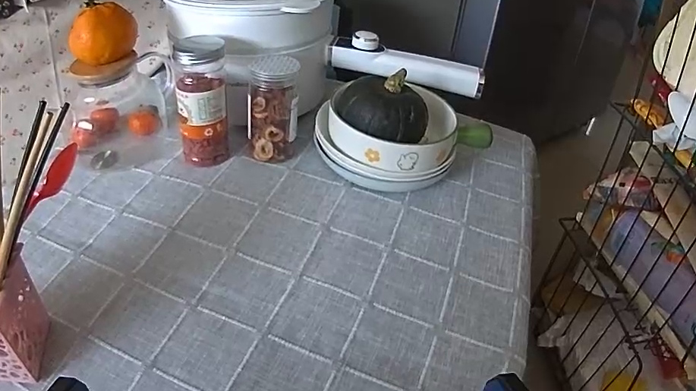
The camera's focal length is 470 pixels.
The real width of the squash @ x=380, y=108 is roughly 10 cm.
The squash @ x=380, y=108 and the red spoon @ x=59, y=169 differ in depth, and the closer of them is the red spoon.
